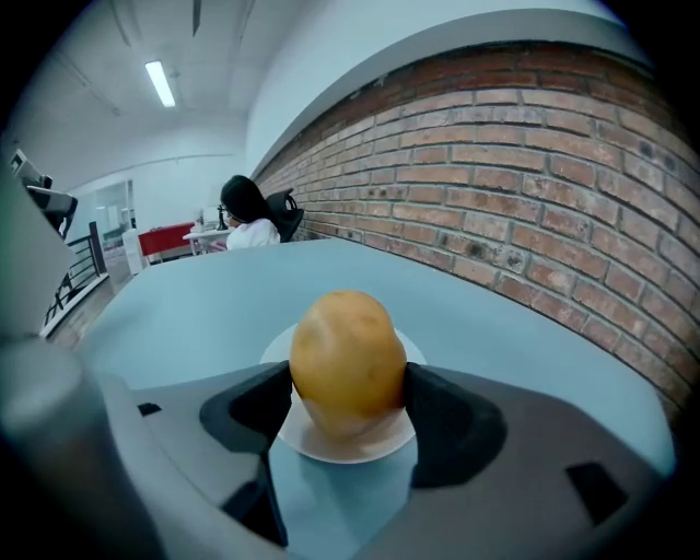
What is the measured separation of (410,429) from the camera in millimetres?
93

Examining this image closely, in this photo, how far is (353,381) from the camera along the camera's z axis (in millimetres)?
68

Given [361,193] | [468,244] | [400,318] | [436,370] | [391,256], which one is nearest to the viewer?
[436,370]

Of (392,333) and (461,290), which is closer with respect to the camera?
(392,333)

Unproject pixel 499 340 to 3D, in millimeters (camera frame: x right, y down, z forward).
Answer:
(222, 85, 187)

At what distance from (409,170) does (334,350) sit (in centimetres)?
57.1

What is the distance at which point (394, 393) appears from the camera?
7.5cm

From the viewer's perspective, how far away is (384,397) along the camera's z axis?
0.235ft

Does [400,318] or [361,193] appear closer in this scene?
[400,318]

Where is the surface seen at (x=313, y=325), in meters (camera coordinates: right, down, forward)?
(-0.018, 0.021, 0.082)

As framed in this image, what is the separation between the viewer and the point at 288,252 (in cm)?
52.6

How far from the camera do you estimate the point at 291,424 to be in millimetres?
94

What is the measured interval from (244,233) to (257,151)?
5.436 ft

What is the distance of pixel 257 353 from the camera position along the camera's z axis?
0.16 meters

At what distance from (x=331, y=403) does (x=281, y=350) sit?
102 mm

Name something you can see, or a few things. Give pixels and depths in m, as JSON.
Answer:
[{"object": "potato", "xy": [349, 357], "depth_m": 0.071}]

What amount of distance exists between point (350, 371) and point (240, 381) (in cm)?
4.9

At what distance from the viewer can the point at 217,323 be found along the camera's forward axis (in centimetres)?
19.2
